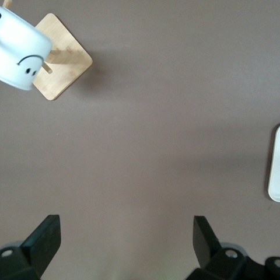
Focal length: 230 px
How far is the cup seen at column 8, row 49 from my fingertips?
292mm
